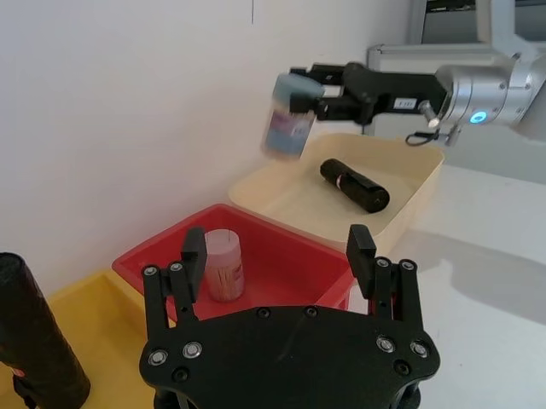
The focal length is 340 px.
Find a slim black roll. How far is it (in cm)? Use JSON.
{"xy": [354, 185], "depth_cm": 61.2}
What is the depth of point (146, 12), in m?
0.39
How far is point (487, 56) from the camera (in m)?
0.73
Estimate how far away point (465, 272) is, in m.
0.49
